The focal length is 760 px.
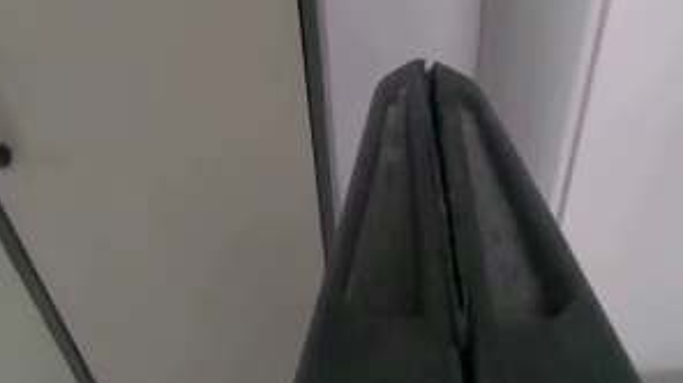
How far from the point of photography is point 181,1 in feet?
1.382

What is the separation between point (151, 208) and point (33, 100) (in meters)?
0.116

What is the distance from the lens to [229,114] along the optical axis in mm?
485

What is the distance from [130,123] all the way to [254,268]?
171mm

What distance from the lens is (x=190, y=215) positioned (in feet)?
1.833

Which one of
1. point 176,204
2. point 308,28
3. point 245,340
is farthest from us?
point 245,340

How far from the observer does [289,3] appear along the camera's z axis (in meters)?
0.422

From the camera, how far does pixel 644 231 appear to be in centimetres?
60.8

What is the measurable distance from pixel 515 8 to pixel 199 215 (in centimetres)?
29.8

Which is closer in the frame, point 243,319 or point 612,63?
point 612,63

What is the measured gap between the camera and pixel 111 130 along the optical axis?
495 millimetres

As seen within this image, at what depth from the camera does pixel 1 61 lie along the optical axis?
1.488 ft

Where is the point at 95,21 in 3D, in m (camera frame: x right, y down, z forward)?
(-0.139, -0.096, 0.433)

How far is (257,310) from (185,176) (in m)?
0.170

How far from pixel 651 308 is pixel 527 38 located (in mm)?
286

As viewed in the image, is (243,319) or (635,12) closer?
(635,12)

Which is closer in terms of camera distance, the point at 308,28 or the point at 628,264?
the point at 308,28

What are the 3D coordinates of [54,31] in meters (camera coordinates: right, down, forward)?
(-0.164, -0.092, 0.437)

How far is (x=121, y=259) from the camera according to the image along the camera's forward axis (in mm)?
596

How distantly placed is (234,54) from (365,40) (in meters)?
0.346

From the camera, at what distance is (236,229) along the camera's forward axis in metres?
0.571

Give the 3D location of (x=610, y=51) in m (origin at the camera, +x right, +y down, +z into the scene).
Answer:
(0.164, -0.085, 0.460)

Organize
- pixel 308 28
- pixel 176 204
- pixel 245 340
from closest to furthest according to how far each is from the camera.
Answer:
1. pixel 308 28
2. pixel 176 204
3. pixel 245 340
